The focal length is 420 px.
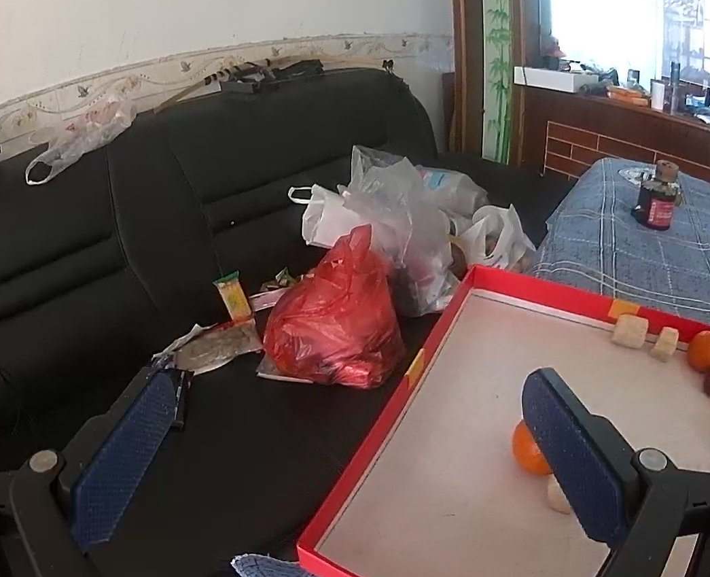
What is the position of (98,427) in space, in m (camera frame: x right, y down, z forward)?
(-0.055, 0.031, 0.075)

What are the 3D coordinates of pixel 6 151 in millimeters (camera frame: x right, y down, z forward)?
(-847, -307, 713)

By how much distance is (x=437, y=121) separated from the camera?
1.667 m

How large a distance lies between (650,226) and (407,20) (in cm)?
137.1

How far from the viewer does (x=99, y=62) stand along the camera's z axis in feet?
2.634

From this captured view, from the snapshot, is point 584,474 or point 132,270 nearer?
point 584,474

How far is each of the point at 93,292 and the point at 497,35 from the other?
1.528 m

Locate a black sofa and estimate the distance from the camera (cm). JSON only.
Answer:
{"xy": [46, 252], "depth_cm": 67.2}

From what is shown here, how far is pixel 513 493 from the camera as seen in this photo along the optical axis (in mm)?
186

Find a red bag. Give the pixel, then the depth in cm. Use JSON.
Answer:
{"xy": [333, 327], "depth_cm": 64.7}

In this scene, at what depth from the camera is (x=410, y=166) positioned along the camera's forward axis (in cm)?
86.6

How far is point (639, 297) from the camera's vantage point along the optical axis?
1.124 ft

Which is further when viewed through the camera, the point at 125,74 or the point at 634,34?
the point at 634,34

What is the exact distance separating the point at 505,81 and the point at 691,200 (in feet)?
3.443

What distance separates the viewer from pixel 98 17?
2.440 ft

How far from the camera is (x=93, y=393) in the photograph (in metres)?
0.729

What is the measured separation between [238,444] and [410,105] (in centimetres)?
111.4

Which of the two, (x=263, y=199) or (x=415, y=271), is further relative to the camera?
(x=263, y=199)

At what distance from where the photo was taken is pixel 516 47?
115.8 centimetres
